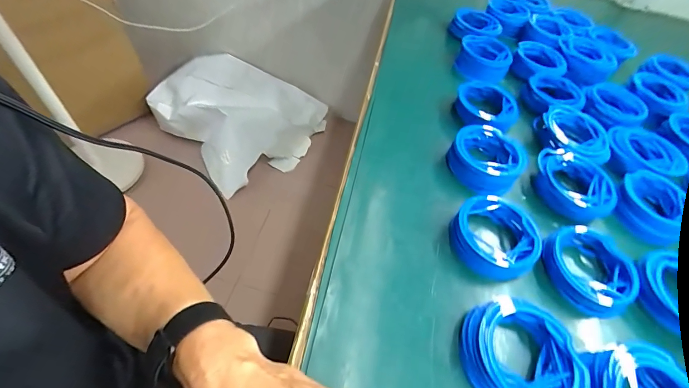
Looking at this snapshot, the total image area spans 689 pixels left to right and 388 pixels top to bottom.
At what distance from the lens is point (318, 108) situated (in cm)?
148.2

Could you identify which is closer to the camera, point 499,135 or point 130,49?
point 499,135

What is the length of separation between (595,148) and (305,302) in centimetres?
48.7

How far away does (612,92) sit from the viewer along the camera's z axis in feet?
2.004

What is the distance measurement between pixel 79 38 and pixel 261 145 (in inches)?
27.06

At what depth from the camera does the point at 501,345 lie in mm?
340

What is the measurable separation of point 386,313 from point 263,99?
1137 millimetres

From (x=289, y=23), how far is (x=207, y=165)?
2.211ft

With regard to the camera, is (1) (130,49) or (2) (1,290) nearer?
(2) (1,290)

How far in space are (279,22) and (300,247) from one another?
37.09 inches

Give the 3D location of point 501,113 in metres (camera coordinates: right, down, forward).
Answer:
(0.250, -0.128, 0.534)

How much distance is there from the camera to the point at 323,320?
322 millimetres

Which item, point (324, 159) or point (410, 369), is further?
point (324, 159)

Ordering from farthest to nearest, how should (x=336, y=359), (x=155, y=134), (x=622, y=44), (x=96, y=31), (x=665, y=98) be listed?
(x=155, y=134) → (x=96, y=31) → (x=622, y=44) → (x=665, y=98) → (x=336, y=359)

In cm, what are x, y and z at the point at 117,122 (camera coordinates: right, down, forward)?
(-88.6, -28.0, 131.6)

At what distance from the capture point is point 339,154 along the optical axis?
153.9cm

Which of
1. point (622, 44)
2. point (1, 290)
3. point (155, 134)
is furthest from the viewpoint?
point (155, 134)

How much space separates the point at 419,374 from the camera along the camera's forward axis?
310mm

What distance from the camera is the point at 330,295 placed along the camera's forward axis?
13.38 inches

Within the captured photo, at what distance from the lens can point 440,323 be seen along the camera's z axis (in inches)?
13.57

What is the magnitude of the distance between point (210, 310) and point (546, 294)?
37.6cm

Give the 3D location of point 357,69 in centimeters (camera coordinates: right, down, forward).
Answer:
(5.7, -54.6, 147.4)

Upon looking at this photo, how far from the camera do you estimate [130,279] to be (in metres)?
0.290
